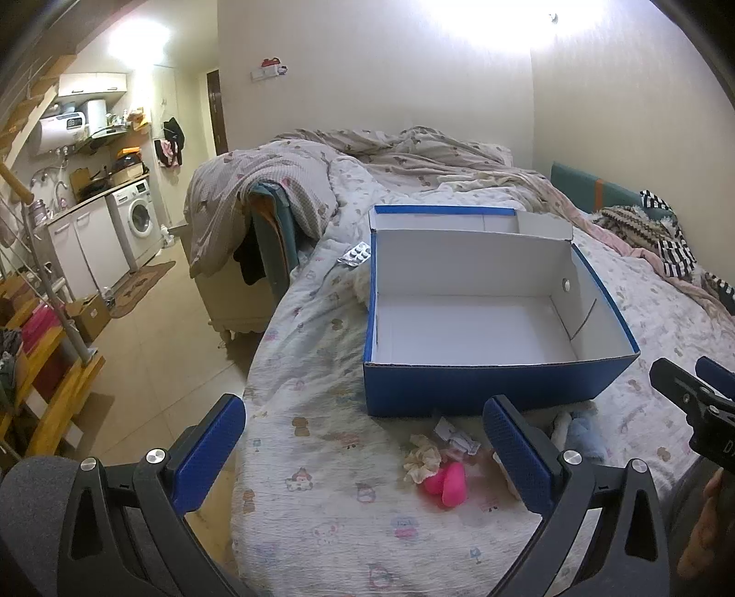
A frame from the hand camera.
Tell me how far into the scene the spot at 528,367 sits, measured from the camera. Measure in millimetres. 222
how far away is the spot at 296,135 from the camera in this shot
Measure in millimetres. 1377
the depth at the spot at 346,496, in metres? 0.244
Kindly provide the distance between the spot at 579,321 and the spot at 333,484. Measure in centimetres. 41.9
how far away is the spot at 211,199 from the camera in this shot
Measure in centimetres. 69.6
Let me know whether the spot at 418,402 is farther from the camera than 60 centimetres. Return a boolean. False
